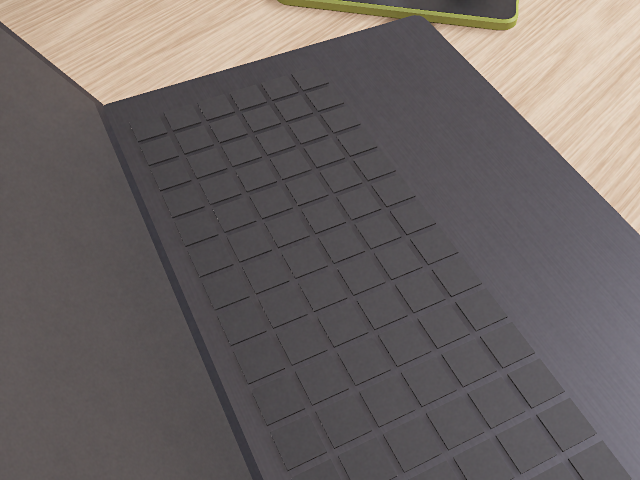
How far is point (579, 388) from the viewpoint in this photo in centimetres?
26.5

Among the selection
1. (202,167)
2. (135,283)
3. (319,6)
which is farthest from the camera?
(319,6)

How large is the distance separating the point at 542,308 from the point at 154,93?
0.234 metres

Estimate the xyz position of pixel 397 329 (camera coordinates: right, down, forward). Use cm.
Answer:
(3.2, 3.7, 28.0)

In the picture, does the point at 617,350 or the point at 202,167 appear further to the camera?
the point at 202,167

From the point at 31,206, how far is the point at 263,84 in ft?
0.605

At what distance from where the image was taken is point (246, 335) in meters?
0.277

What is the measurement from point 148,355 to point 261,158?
14.4 cm

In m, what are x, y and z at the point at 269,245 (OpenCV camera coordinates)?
(-0.023, 0.003, 0.306)

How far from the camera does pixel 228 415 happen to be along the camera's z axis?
251mm

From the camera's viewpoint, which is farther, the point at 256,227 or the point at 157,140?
the point at 157,140

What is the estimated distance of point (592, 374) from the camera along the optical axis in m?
0.268

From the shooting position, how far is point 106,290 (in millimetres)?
229

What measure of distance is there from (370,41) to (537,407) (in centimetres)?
24.0

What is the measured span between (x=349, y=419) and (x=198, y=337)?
0.070 metres

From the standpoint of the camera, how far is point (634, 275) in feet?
0.979

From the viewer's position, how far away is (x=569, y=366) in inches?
10.65

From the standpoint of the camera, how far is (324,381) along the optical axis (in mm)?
265

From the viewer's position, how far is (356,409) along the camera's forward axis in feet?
0.845

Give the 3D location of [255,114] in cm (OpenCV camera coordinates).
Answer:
(-3.5, -6.8, 36.1)

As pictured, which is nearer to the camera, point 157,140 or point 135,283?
point 135,283

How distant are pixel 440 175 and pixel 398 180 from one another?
0.072 ft

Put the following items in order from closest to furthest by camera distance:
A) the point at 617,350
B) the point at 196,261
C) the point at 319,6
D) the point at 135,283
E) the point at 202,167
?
the point at 135,283 → the point at 617,350 → the point at 196,261 → the point at 202,167 → the point at 319,6
